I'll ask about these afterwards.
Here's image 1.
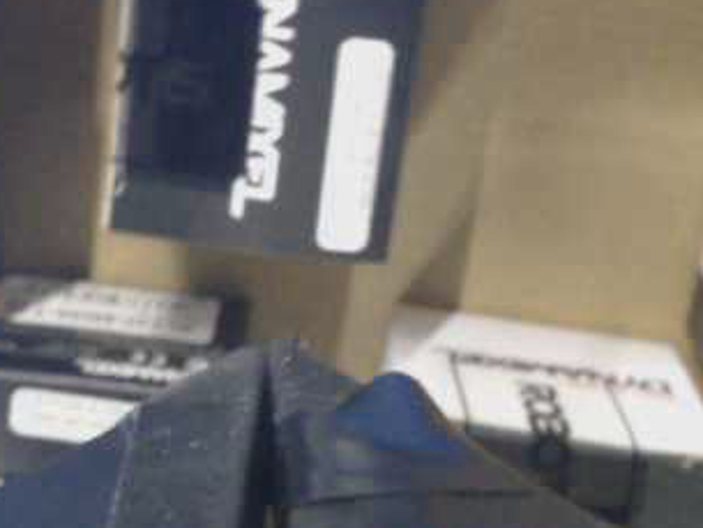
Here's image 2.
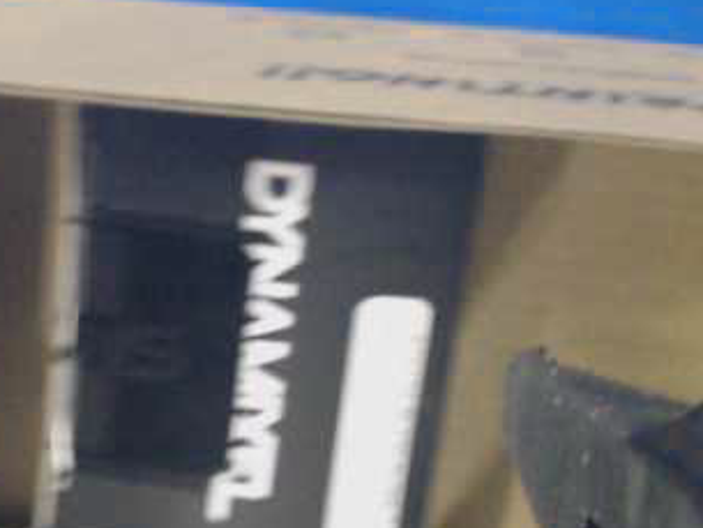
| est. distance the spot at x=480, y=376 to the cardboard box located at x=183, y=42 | 7.8 centimeters |
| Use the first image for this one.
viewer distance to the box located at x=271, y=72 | 24.1 centimeters |
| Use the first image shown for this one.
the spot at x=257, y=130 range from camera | 24.4 centimeters |
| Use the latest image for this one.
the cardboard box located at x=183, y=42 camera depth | 18.4 centimeters |
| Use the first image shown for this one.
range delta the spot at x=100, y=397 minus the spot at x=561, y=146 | -4.0 centimeters |
